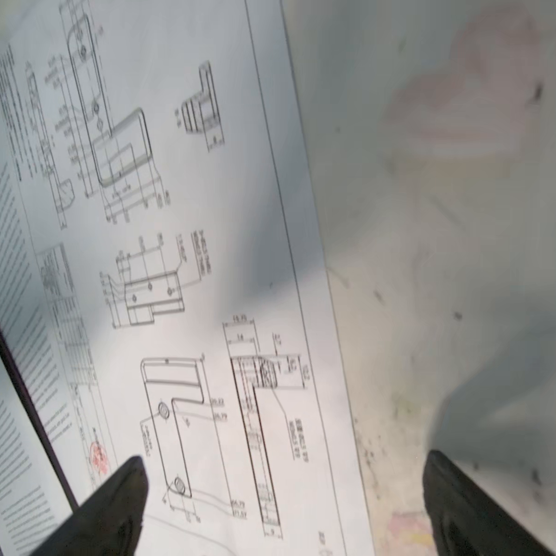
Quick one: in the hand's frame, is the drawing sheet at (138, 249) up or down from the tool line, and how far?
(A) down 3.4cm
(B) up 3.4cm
B
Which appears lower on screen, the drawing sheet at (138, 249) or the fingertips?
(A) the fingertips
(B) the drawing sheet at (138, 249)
A
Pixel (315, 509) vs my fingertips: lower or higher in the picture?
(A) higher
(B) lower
B
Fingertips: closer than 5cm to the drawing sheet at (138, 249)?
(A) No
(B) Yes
A
